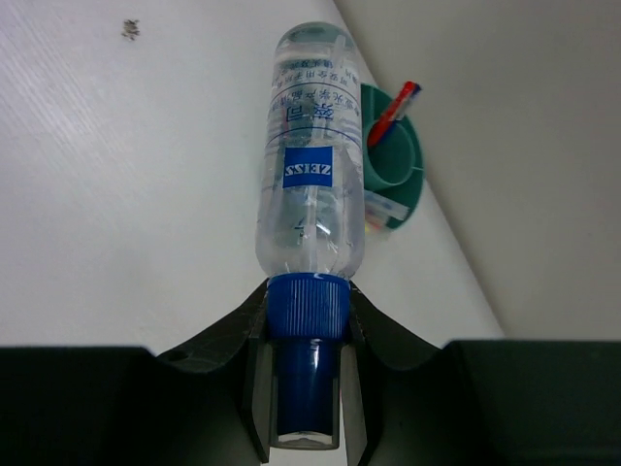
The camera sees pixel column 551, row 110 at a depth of 39.3 cm.
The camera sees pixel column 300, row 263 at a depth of 9.8 cm.
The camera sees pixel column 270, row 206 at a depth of 10.6 cm.
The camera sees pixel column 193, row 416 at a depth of 5.1 cm.
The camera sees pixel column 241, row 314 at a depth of 10.2 cm.
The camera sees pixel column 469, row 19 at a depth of 39.8 cm.
